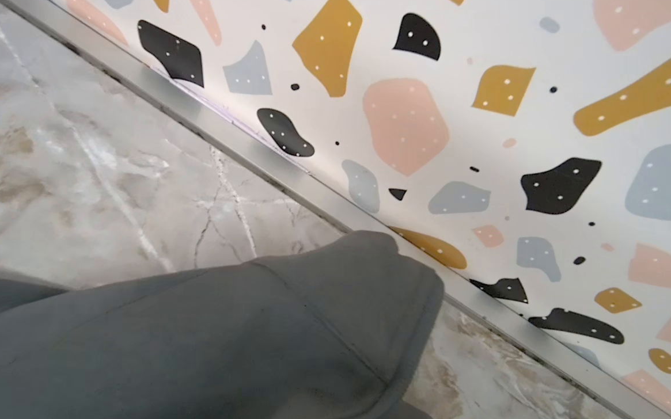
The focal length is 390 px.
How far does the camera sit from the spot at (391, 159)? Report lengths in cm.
From the lens, the spot at (391, 159) is about 26.7 centimetres away.

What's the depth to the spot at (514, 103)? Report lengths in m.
Seen from the camera, the spot at (514, 103) lies at a depth of 0.215 metres.

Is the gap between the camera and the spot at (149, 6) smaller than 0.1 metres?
No

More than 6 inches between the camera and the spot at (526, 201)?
Yes

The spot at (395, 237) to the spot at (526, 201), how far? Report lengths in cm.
In the real scene, the spot at (395, 237) and the spot at (526, 201) are separated by 9.0 centimetres, point to point.

